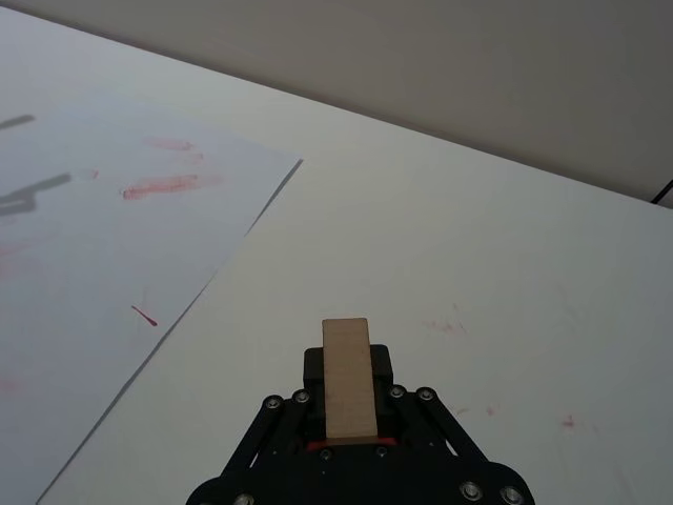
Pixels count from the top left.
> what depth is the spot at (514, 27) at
The depth is 31.3 centimeters.
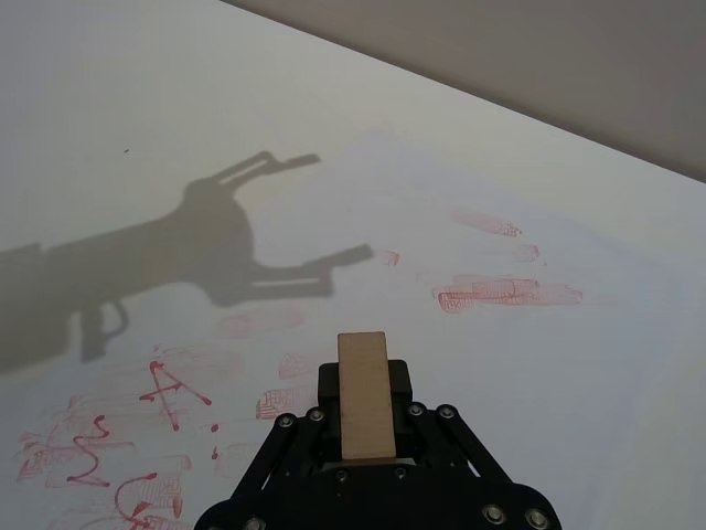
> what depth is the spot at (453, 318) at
The depth is 21.5 centimeters.
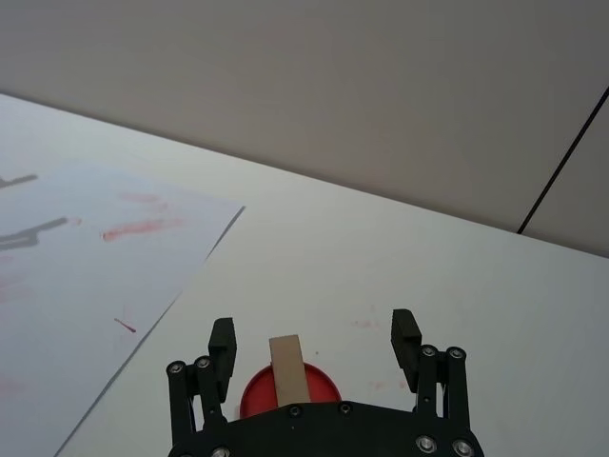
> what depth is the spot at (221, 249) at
The depth is 34.9 centimeters.
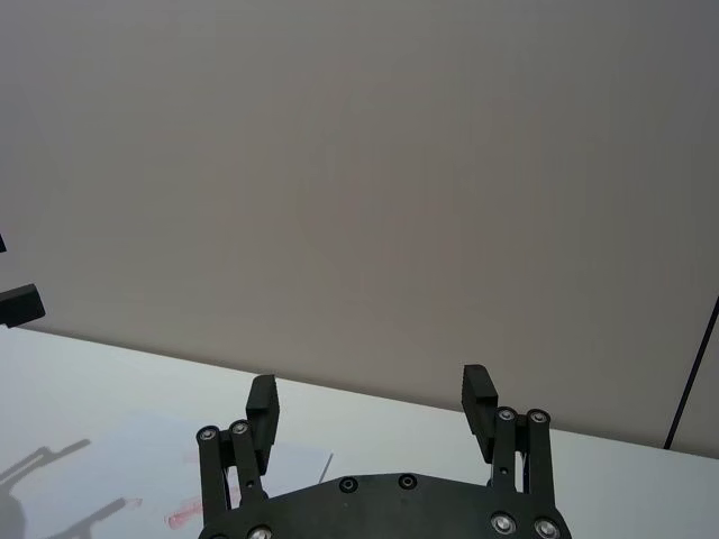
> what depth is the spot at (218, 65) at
The depth is 39.3 centimeters.
